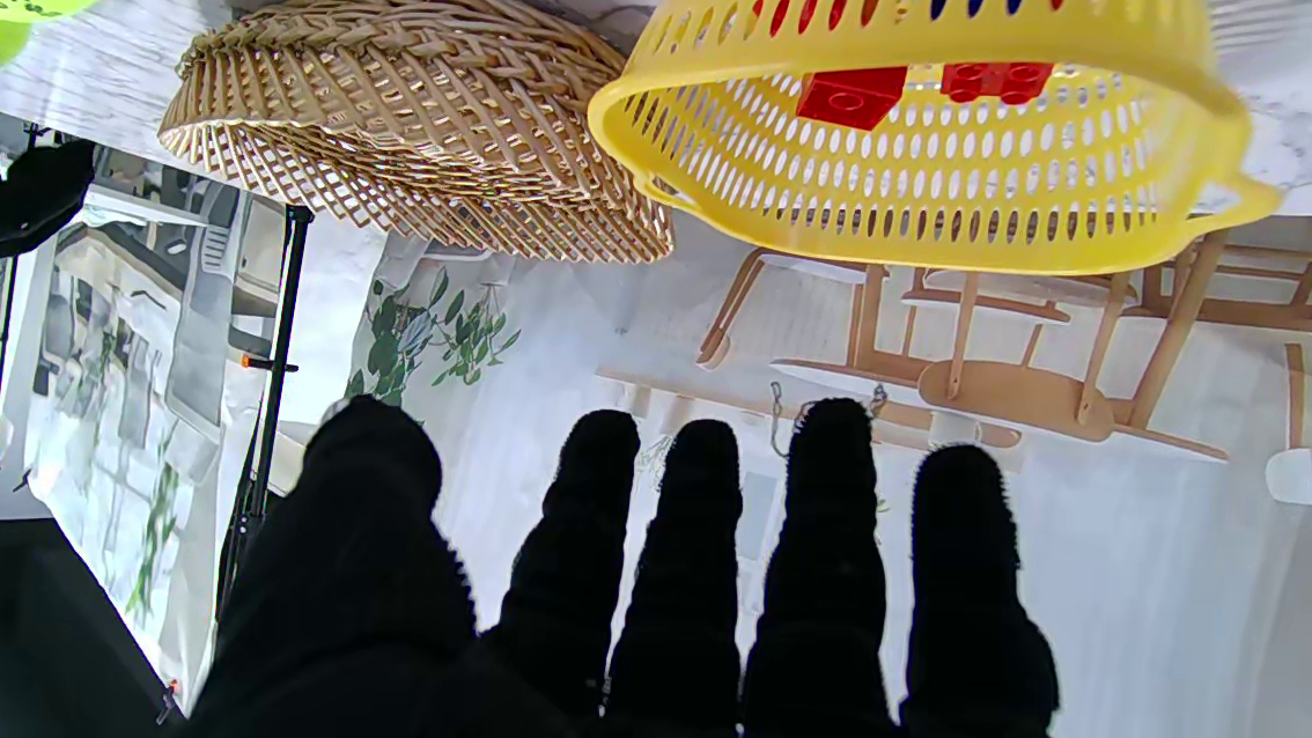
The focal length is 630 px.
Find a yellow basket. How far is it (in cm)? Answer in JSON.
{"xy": [923, 135], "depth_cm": 25.5}
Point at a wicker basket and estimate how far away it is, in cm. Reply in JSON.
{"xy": [414, 112], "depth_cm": 23.4}
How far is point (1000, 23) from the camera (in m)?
0.116
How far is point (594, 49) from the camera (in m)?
0.264
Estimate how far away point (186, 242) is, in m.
1.834
